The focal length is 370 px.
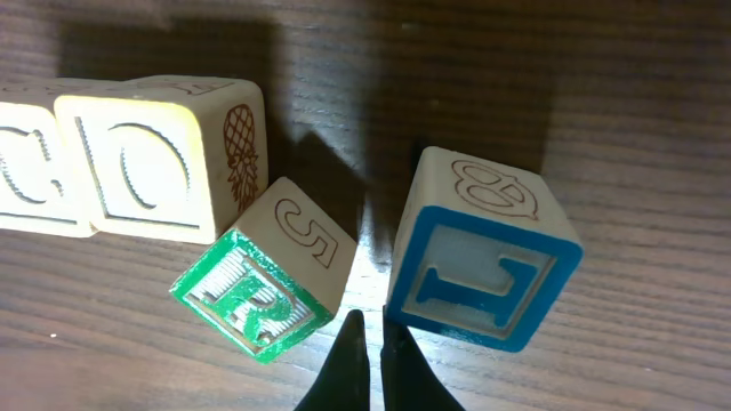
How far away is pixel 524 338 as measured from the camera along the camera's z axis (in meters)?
0.07

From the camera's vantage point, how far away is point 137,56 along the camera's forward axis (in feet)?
0.31

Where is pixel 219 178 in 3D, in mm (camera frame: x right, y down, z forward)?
(-29, -5, 76)

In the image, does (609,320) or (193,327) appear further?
(193,327)

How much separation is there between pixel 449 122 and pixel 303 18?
0.137 ft

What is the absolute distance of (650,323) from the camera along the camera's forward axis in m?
0.10

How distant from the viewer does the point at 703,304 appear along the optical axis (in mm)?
99

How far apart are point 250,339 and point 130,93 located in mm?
61

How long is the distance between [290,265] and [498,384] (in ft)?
0.28

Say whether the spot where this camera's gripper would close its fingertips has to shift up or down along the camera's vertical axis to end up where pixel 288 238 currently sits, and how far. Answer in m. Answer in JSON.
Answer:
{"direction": "up", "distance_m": 0.027}

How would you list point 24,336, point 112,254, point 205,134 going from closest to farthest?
point 205,134, point 112,254, point 24,336

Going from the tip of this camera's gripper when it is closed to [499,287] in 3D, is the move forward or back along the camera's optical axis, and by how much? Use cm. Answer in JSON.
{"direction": "back", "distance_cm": 2.5}

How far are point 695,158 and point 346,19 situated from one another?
0.281 feet

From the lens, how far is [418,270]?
0.07m

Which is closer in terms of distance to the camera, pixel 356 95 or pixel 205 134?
pixel 205 134

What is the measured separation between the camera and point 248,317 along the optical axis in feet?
0.29

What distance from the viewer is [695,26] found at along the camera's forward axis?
0.07 meters

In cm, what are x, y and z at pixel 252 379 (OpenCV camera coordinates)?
(-4.2, 6.7, 14.1)

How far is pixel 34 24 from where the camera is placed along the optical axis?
0.311 feet

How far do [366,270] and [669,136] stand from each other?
0.268 ft

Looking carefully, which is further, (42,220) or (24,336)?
(24,336)

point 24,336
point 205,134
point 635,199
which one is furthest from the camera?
point 24,336

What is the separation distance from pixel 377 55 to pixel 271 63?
2.6 cm

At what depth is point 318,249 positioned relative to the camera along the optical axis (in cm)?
9.3

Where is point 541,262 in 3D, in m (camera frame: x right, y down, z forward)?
(0.032, 0.010, 0.066)

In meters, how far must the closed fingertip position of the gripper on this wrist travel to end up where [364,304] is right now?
0.02

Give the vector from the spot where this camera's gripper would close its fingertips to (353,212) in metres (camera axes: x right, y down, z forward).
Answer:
(-0.002, -0.032, 0.009)
